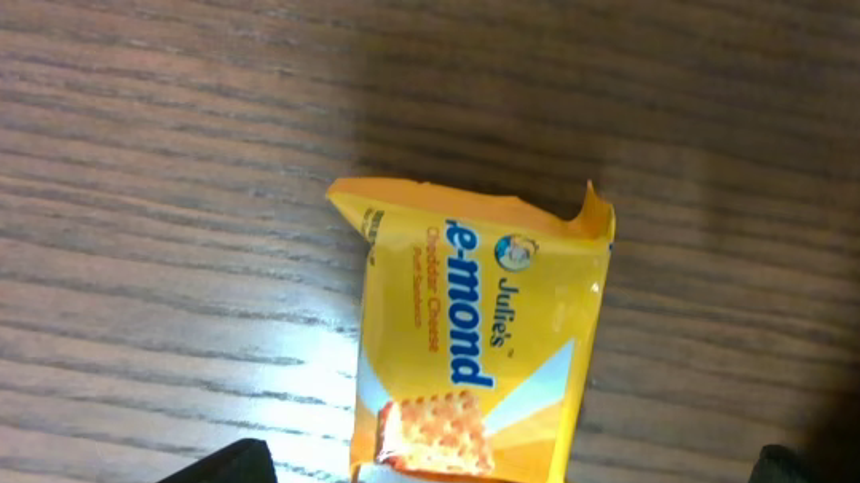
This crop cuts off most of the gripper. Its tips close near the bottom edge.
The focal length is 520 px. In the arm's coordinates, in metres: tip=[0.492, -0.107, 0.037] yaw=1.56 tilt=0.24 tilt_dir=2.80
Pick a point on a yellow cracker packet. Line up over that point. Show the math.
Yellow cracker packet: at (473, 361)
Where the gripper would land: (497, 427)
Error right in the picture ≈ -0.005 m
Error up in the picture ≈ 0.015 m
Picture right, in the arm's axes = (cos(yaw), sin(yaw)) = (cos(1.56), sin(1.56)) = (0.011, 1.000)
Picture up, in the arm's axes = (-sin(yaw), cos(yaw)) = (-1.000, 0.011)
Move = error right × picture right + error up × picture up = -0.005 × (0.011, 1.000) + 0.015 × (-1.000, 0.011) = (-0.015, -0.005) m
Goal = tip + move = (0.492, -0.107) + (-0.015, -0.005) = (0.477, -0.112) m
Distance to move = √((-0.015)² + (-0.005)²) = 0.016 m
Lined up to begin with (within 0.02 m)? 0.016 < 0.02, so yes
